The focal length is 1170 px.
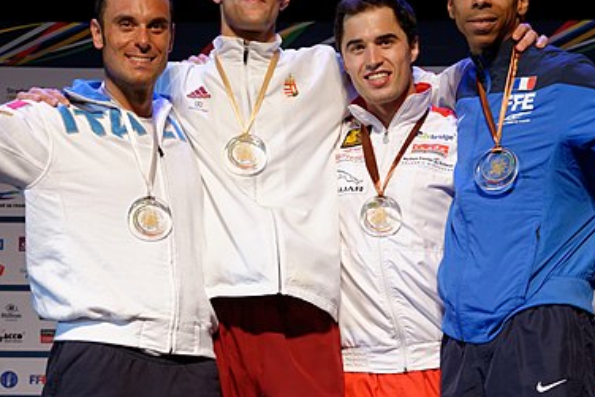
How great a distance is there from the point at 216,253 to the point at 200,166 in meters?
0.26

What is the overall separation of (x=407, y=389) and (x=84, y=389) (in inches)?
31.6

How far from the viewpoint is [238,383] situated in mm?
2815

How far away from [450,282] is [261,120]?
635 mm

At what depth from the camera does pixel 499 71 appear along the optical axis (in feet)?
9.17

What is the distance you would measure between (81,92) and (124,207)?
0.34 meters

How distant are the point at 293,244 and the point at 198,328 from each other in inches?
12.6

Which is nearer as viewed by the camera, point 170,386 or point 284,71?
point 170,386

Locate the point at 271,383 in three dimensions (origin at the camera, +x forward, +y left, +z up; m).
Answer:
(2.80, 0.06, -0.44)

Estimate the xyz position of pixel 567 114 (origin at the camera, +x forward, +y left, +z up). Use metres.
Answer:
(2.63, -0.61, 0.19)

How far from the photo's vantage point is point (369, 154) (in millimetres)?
2947

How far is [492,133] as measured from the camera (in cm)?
273

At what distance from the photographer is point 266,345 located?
2811 mm

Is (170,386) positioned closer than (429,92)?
Yes

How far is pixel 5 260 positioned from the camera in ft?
17.0

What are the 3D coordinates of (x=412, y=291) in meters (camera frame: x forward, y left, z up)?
(2.85, -0.28, -0.23)

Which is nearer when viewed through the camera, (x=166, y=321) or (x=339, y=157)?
(x=166, y=321)

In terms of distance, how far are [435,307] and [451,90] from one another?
61cm

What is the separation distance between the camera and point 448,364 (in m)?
2.71

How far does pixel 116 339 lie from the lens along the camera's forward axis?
2.52 metres

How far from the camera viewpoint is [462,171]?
9.12 ft
